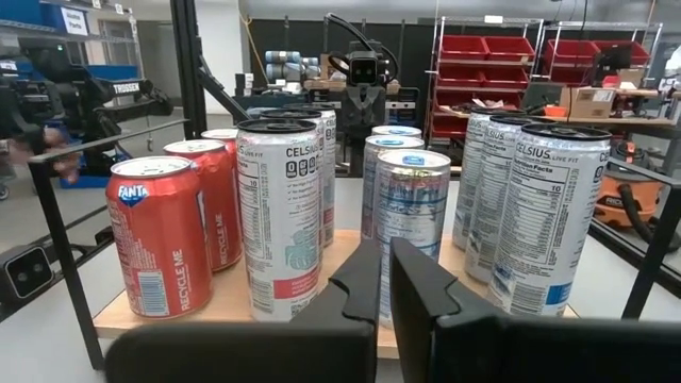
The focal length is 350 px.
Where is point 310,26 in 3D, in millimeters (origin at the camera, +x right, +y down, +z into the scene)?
(-395, -2148, 4383)

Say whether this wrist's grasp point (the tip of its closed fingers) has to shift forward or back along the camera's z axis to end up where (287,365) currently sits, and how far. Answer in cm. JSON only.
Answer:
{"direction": "back", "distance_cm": 7.3}

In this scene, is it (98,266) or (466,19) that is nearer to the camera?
(98,266)

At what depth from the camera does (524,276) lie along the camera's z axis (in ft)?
0.865

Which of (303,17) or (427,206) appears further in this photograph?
(303,17)

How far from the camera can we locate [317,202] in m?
0.258

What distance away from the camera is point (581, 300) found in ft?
1.413

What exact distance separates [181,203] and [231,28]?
5.313 metres

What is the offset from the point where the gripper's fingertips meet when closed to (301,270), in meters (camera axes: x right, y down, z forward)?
(-0.041, 0.041, 0.155)

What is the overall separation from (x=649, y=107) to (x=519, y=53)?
1454mm

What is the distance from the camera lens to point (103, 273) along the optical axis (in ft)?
1.526

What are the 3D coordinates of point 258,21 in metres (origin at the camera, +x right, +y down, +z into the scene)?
(-1.095, -2.268, 4.506)

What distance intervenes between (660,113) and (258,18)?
15.065 ft

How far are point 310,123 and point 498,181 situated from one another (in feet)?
0.587

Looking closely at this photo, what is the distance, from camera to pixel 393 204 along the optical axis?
250 mm

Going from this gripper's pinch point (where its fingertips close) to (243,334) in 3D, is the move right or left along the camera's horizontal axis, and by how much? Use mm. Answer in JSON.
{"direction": "left", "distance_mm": 20}

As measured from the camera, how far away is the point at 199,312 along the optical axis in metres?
0.296

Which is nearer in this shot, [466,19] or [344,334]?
[344,334]

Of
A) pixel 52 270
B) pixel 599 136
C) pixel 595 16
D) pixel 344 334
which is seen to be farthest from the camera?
pixel 595 16

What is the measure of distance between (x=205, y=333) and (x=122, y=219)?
264mm

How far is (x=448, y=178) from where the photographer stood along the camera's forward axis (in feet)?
0.811

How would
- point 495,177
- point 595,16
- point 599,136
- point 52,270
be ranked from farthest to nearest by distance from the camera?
point 595,16, point 52,270, point 495,177, point 599,136

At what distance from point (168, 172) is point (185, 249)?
0.061m

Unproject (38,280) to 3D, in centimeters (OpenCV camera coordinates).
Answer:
(-37.0, 10.6, 41.6)

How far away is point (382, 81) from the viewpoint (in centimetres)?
56.4

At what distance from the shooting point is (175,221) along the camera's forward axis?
0.256 metres

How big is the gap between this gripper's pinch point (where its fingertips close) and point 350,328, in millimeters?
75
